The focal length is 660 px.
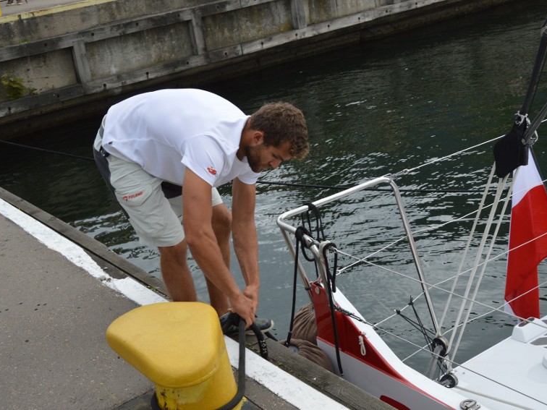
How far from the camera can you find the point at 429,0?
60.1ft

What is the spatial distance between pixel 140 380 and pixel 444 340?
1.88m

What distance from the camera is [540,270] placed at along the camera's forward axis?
622 centimetres

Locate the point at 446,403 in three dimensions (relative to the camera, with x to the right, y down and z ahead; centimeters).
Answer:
(92, 105, 348)

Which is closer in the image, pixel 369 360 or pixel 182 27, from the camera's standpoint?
pixel 369 360

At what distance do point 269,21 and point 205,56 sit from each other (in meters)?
2.02

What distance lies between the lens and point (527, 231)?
4446 mm

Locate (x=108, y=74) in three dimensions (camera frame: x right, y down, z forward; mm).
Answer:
(-3503, -2775, 13985)

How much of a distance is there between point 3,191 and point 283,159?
15.9 ft

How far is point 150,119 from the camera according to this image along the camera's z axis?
131 inches

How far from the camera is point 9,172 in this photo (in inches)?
478

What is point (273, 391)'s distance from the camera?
10.8 ft

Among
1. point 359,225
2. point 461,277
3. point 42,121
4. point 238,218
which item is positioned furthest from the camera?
point 42,121

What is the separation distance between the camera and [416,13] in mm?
19049

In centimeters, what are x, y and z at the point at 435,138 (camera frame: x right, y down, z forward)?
(257, -106, 1044)

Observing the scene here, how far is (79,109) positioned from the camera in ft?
47.4

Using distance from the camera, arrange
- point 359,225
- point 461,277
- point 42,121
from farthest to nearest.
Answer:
point 42,121
point 359,225
point 461,277

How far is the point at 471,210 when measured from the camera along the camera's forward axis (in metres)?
7.75

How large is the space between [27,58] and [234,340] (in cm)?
1086

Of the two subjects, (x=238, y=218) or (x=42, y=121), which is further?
(x=42, y=121)

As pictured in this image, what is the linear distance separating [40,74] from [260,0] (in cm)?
528

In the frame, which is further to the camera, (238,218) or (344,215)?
(344,215)

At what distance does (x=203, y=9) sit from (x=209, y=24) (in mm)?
477
